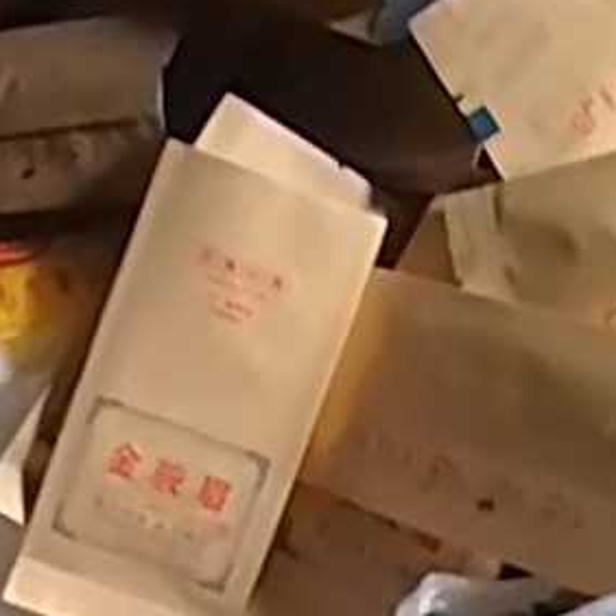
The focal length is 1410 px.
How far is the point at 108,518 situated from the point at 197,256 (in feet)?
0.204

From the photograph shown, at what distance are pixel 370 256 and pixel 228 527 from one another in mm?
69

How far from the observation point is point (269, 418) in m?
0.313

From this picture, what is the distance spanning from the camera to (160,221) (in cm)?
31.2

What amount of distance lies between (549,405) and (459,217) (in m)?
0.061

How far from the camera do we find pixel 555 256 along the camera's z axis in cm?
30.4

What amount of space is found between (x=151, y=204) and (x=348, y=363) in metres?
0.057

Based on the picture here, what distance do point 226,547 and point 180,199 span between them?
79 millimetres

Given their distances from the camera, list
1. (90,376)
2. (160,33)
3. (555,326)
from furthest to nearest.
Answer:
1. (160,33)
2. (90,376)
3. (555,326)

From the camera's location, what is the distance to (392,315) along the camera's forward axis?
0.316 m

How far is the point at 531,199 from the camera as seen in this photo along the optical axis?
0.310m

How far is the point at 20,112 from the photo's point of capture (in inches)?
14.79

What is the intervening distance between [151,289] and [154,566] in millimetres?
63

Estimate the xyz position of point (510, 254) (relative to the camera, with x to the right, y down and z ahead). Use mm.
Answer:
(44, -12, 310)

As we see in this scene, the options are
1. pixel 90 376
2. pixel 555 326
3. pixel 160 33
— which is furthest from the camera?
pixel 160 33

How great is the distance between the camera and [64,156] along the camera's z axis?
369 millimetres

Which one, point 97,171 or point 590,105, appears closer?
point 590,105

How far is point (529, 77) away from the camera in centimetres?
31.5

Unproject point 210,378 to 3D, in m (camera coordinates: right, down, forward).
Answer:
(-0.022, 0.016, 0.312)

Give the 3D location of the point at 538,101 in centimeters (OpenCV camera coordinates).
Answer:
(5.1, -4.6, 31.5)

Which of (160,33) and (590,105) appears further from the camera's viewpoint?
(160,33)

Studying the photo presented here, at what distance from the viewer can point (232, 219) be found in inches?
12.25
